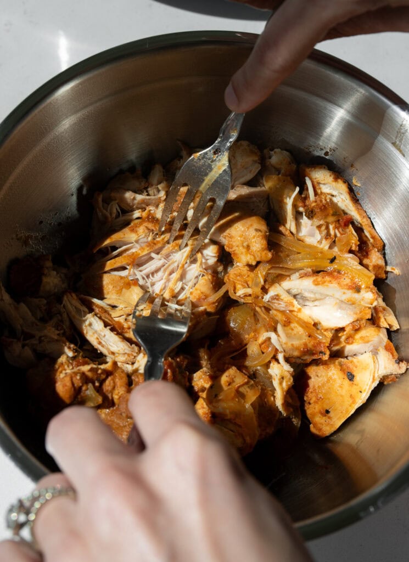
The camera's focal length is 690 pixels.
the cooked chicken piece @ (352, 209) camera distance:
39.5 cm
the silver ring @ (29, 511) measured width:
2.2 cm
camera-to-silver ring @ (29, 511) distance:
22.9 cm
